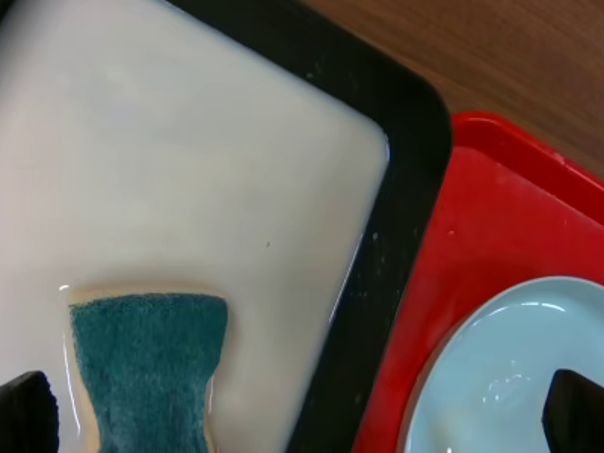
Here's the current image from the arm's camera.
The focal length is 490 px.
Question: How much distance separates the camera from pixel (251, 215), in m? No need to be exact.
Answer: 0.21 m

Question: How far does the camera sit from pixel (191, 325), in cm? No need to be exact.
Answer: 17 cm

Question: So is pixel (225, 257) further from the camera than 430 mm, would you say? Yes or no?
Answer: no

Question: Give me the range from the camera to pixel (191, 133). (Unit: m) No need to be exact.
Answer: 0.20 m

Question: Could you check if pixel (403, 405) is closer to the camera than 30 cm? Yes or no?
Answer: yes

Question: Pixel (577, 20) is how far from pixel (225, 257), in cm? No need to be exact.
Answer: 26 cm

